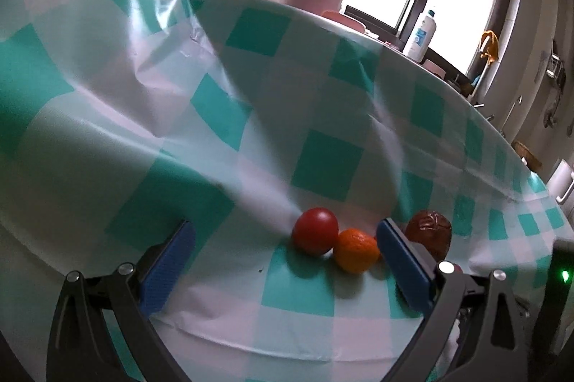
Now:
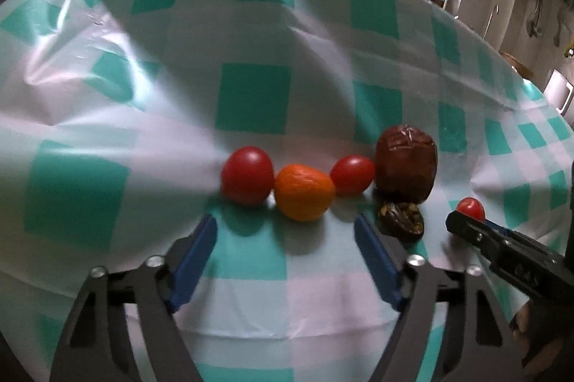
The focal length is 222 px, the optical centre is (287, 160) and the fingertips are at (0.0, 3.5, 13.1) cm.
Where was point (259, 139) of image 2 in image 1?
[325, 201]
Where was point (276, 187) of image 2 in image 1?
[342, 244]
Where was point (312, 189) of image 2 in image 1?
[369, 250]
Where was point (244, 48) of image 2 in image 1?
[329, 121]
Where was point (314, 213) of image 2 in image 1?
[361, 268]
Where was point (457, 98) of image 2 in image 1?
[472, 190]
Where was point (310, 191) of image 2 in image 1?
[367, 252]
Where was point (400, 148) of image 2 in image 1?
[428, 228]
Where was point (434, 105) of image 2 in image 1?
[453, 196]
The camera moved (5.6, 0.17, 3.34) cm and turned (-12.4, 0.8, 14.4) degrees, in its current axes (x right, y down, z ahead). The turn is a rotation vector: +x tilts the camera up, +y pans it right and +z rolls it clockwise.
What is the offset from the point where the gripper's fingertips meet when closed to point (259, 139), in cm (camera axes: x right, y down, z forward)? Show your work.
Same point in image 1: (325, 201)
Lens distortion: small
Without the rotation = (325, 201) rotated by (12.4, -0.8, -14.4) degrees = (324, 143)
Parallax in x = 324 - 259 = 65 px
Pixels from centre = 324 - 287 = 37 px
Depth = (focal length * move right - pixels from centre * move ahead) / parallax = (222 * 5.6 - 37 * 3.34) / 65 = (1243.2 - 123.58) / 65 = 1119.62 / 65 = 17.2 cm
Right of the camera = (x - centre x) * depth / focal length = (259 - 287) * 17.2 / 222 = -2.2 cm
Down from the camera = (y - centre y) * depth / focal length = (139 - 160) * 17.2 / 222 = -1.6 cm
Offset = (right, down, depth) - fingertips = (-2.2, -1.6, 17.2) - (0.0, 3.5, 13.1) = (-2.2, -5.1, 4.1) cm
Would closing now pinch that exact spot? no
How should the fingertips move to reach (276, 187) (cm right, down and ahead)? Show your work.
Same point in image 1: (342, 244)
Lens distortion: too large to triangulate
Depth by eye ≈ 13.8 cm
Right of the camera = (x - centre x) * depth / focal length = (276 - 287) * 13.8 / 222 = -0.7 cm
Down from the camera = (y - centre y) * depth / focal length = (187 - 160) * 13.8 / 222 = 1.7 cm
Offset = (right, down, depth) - fingertips = (-0.7, 1.7, 13.8) - (0.0, 3.5, 13.1) = (-0.7, -1.8, 0.7) cm
Would closing now pinch that exact spot? maybe
